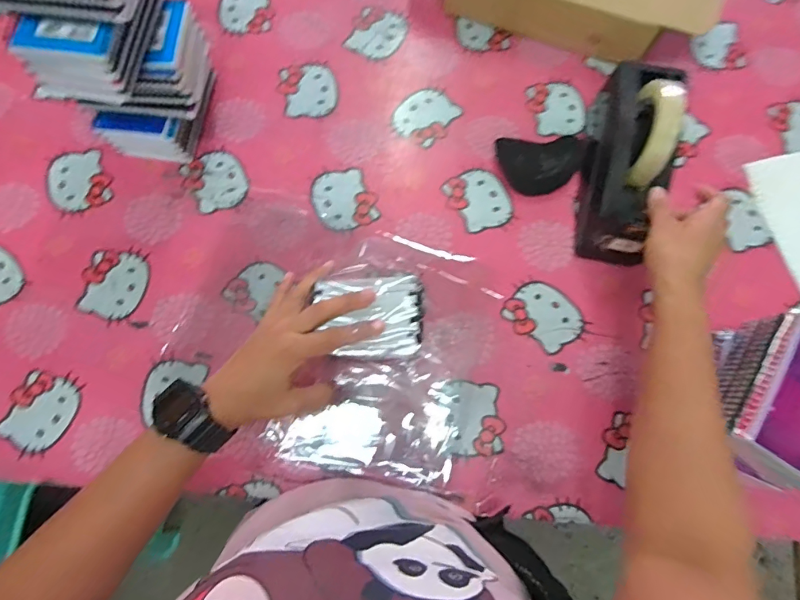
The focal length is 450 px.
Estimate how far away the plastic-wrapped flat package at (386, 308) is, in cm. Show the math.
Edges: (311, 302), (422, 302)
Actual size ≈ 9.4 cm
Size in the image = 422 − 311 = 111 px
Distance = focal length × actual size / size in the image = 450 × 9.4 / 111 = 38.1 cm
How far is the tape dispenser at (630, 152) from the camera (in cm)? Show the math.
Edges: (649, 64), (607, 262)
Actual size ≈ 22.0 cm
Size in the image = √((649 − 607)² + (262 − 64)²) = 202 px
Distance = focal length × actual size / size in the image = 450 × 22.0 / 202 = 49.0 cm
